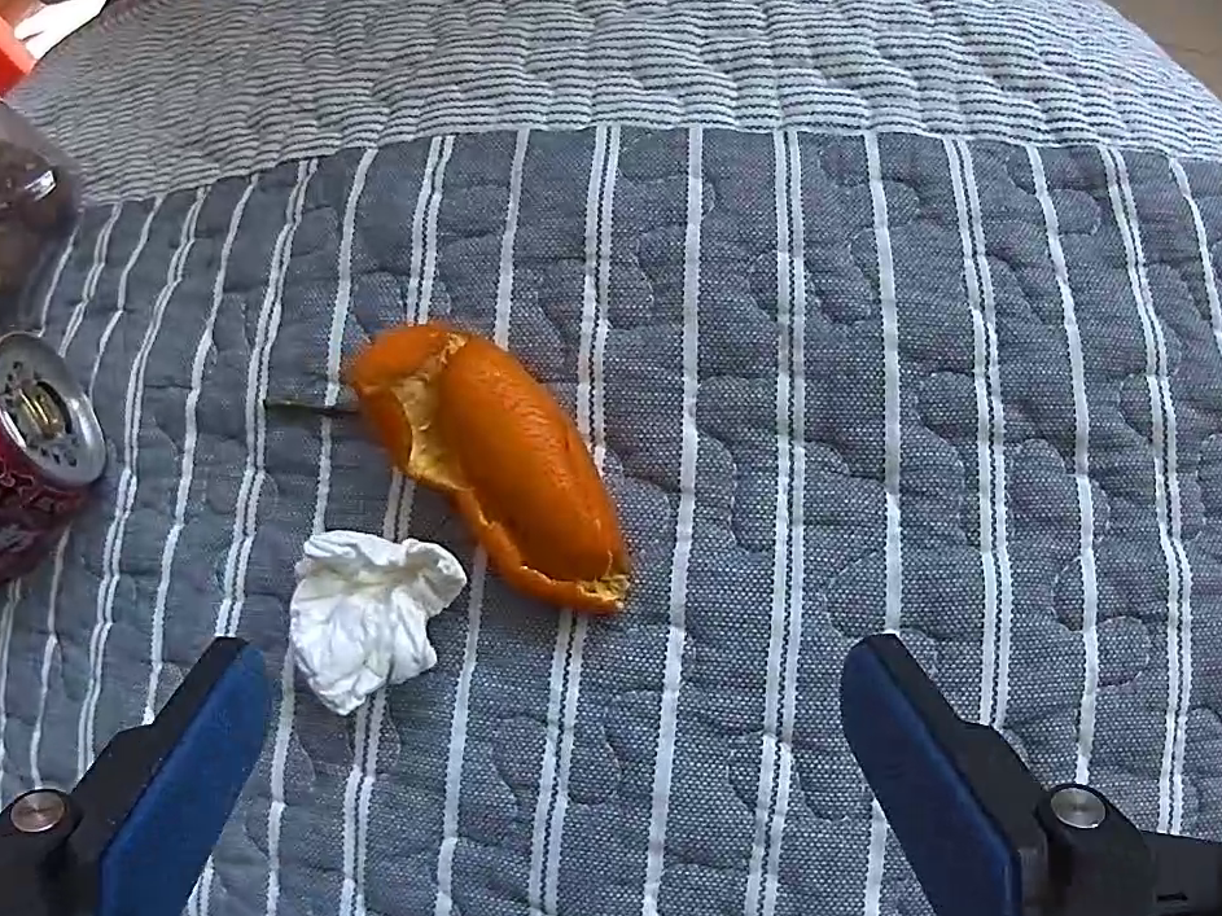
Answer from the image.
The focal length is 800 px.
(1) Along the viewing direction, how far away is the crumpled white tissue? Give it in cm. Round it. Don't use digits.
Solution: Fifteen centimetres.
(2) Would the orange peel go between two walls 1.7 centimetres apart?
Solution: No.
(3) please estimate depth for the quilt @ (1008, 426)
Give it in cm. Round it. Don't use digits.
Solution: Fifteen centimetres.
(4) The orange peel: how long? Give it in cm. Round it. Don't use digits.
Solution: Seven centimetres.
